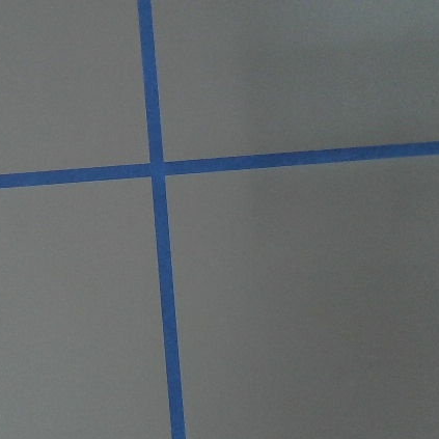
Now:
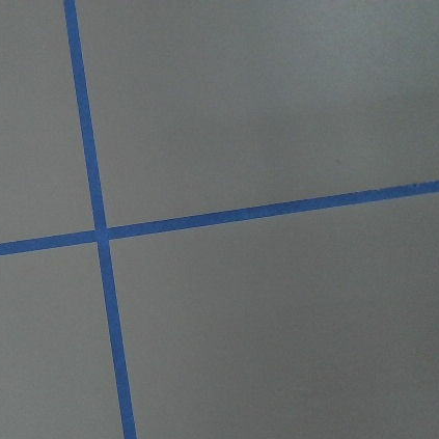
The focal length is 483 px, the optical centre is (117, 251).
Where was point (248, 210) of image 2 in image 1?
[327, 152]
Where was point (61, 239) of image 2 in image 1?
[110, 171]
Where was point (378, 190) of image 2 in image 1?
out of view
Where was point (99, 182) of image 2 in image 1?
[157, 107]
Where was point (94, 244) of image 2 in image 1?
[148, 179]
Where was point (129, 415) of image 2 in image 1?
[174, 373]
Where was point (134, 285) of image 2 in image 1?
[190, 229]
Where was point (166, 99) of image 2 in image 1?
[242, 15]
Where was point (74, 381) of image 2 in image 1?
[115, 332]
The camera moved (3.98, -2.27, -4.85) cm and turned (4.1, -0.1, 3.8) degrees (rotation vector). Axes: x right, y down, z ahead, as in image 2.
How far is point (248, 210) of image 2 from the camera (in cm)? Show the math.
Same point in image 1: (327, 152)
Lens distortion: small
Corrected for the turn = (327, 152) rotated by (-4.1, 0.1, -3.8) degrees = (319, 174)
Disparity in x = 319 − 248 = 71 px
Pixels from centre = 319 − 117 = 202 px
Depth = (focal length × move right − pixels from centre × move ahead) ÷ disparity = (483 × 3.98 − 202 × (-4.85)) ÷ 71 = (1922.34 − (-979.7)) ÷ 71 = 2902.04 ÷ 71 = 40.9 cm
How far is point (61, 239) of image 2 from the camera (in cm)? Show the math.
Same point in image 1: (110, 171)
Lens distortion: small
Corrected for the turn = (110, 171) rotated by (-4.1, 0.1, -3.8) degrees = (107, 207)
Disparity in x = 107 − 61 = 46 px
Pixels from centre = 107 − 117 = -10 px
Depth = (focal length × move right − pixels from centre × move ahead) ÷ disparity = (483 × 3.98 − (-10) × (-4.85)) ÷ 46 = (1922.34 − 48.5) ÷ 46 = 1873.84 ÷ 46 = 40.7 cm
